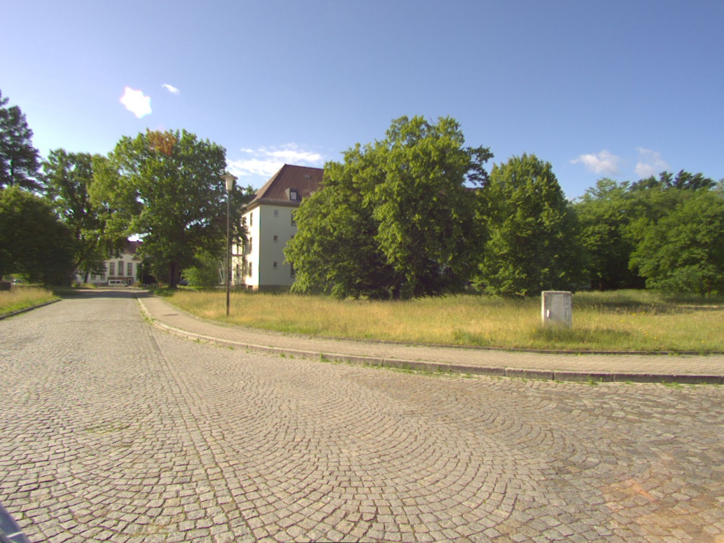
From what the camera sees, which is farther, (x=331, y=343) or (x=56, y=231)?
(x=56, y=231)

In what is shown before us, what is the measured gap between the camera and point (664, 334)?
10.3 m

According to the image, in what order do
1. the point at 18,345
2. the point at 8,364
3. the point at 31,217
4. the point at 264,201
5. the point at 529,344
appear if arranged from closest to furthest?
the point at 8,364
the point at 529,344
the point at 18,345
the point at 31,217
the point at 264,201

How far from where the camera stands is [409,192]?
87.8 ft

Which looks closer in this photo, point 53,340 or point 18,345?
point 18,345

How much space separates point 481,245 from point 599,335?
53.2 feet

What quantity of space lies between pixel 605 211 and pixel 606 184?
7.54 metres

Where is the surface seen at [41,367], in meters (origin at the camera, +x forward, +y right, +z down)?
(7.84, -5.79, 1.68)

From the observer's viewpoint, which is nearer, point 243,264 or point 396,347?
point 396,347

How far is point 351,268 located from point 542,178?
1941cm

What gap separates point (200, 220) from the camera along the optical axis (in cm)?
4982

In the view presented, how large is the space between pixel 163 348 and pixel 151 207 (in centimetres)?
4259

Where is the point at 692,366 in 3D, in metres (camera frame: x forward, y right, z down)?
(8.39, 5.86, 1.65)

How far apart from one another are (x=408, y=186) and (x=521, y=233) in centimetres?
1481

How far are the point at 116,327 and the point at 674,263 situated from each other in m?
51.4

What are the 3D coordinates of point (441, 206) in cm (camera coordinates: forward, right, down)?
(2469, 428, -341)

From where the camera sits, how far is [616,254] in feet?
200

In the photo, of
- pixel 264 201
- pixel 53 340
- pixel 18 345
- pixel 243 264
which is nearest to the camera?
pixel 18 345

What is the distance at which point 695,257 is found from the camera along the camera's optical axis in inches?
1589

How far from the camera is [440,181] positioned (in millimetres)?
26151

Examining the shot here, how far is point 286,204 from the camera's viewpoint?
203ft

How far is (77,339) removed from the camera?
1203 centimetres

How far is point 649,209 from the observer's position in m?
71.8
